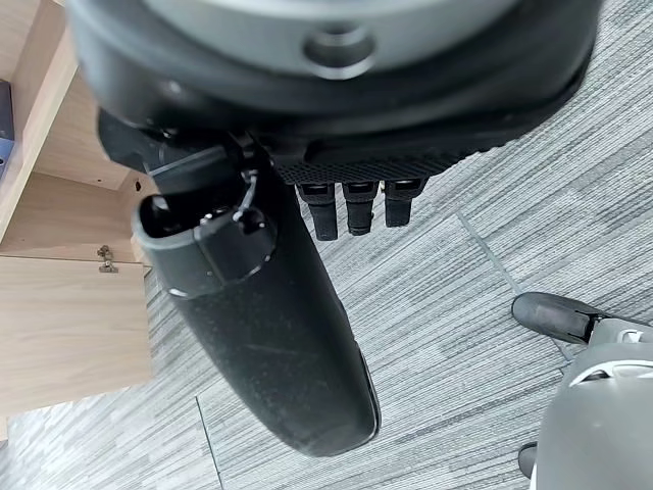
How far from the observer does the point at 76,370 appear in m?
0.910

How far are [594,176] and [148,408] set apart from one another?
1629 millimetres

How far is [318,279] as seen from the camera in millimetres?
81

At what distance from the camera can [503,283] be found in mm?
575

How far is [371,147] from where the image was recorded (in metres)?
0.066

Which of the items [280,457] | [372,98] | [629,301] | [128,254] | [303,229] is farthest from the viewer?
[128,254]

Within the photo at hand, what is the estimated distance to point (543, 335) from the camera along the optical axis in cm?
53.4

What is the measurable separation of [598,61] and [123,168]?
133.9 cm

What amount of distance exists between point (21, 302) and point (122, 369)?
33.3 cm

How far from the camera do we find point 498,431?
55.9 centimetres

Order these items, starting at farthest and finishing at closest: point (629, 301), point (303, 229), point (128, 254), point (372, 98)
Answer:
point (128, 254) → point (629, 301) → point (303, 229) → point (372, 98)

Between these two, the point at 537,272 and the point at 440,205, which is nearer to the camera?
the point at 537,272

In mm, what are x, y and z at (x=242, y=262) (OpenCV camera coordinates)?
(-17, 2, 65)

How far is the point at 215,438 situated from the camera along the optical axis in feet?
3.433

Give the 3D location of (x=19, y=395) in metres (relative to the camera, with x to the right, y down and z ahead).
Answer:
(-0.789, 0.366, 0.800)

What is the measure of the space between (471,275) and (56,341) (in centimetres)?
111.5

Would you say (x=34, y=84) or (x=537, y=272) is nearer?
(x=537, y=272)

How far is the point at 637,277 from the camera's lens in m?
0.479

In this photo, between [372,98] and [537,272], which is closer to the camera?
[372,98]

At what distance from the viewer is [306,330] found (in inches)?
3.13

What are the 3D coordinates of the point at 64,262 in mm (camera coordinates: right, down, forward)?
(-807, 27, 972)

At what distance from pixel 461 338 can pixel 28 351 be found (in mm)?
1101

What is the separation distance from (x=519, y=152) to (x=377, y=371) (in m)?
0.528
